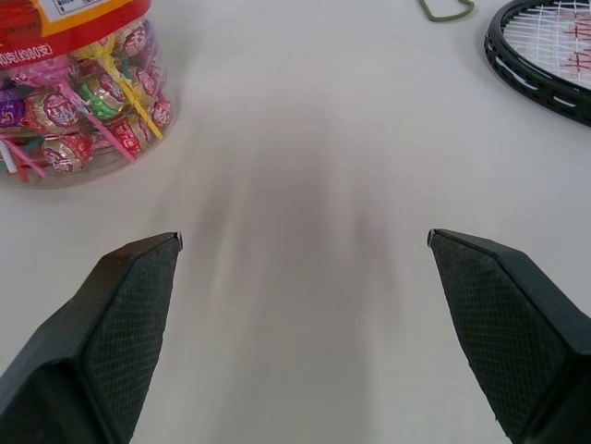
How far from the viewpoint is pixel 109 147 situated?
21.0 cm

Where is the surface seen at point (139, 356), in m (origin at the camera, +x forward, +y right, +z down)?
(0.072, -0.030, 0.027)

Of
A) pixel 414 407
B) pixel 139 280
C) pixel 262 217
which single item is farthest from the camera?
pixel 262 217

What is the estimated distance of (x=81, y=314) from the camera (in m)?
0.062

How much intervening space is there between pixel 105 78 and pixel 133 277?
0.533ft

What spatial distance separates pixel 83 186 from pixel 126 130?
4.9 centimetres

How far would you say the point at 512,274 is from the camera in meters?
0.070

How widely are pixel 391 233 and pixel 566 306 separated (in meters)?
0.123

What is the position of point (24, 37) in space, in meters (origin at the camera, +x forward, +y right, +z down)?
(0.158, -0.116, -0.080)

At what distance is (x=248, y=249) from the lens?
0.186m

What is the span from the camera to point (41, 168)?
20.7 centimetres

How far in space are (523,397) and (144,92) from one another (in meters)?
0.226

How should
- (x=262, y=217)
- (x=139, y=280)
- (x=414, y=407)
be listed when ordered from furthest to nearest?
(x=262, y=217), (x=414, y=407), (x=139, y=280)

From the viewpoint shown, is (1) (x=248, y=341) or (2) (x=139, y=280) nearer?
(2) (x=139, y=280)

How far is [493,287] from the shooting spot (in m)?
0.073

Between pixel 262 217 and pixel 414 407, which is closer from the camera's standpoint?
pixel 414 407

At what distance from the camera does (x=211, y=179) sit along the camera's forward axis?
221 mm

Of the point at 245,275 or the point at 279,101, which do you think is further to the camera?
the point at 279,101

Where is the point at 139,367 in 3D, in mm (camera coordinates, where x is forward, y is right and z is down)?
(72, -30, 29)

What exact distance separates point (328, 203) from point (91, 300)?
0.148 metres

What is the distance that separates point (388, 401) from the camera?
136 mm

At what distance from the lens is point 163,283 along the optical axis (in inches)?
3.47

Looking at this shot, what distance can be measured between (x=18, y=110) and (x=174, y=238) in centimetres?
15.0
